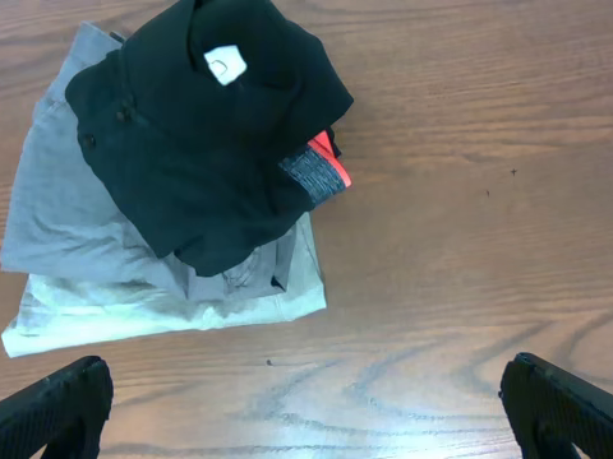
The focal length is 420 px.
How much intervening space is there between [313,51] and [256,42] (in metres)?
0.055

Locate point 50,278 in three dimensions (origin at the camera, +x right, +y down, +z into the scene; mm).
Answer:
(-261, 50, 421)

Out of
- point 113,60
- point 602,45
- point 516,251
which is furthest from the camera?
point 602,45

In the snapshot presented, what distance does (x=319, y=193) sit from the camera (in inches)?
15.63

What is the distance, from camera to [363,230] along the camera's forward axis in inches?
17.89

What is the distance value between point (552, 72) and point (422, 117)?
16.2 cm

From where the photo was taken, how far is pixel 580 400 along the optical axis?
0.072 meters

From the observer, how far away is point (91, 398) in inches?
3.39

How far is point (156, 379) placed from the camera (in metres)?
0.437

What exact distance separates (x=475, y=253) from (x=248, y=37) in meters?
0.310

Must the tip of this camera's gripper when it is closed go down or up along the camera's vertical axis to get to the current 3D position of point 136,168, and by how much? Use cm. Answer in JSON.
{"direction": "up", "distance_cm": 8.4}

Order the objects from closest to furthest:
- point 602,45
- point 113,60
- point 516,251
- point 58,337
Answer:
1. point 113,60
2. point 58,337
3. point 516,251
4. point 602,45

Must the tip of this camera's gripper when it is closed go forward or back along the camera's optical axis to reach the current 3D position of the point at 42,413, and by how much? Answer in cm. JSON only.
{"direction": "back", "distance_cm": 2.5}

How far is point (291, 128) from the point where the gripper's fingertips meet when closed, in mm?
305

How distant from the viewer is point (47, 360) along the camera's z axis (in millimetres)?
449

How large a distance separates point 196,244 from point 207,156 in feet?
0.260

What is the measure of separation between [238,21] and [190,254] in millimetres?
203

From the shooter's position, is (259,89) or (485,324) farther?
(485,324)

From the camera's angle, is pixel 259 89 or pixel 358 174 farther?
pixel 358 174

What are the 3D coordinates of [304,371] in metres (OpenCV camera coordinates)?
(-0.002, 0.147, 0.429)

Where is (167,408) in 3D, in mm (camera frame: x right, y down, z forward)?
(-144, 187, 430)

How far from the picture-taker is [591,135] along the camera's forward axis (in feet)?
1.504

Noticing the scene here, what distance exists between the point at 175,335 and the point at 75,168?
19.6 centimetres

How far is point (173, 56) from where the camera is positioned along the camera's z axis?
1.086 ft

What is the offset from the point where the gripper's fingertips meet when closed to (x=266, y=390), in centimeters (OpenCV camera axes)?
(-4.1, 13.3, 33.2)

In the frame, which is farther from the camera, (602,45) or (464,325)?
(602,45)

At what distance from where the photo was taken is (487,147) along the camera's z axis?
464 mm
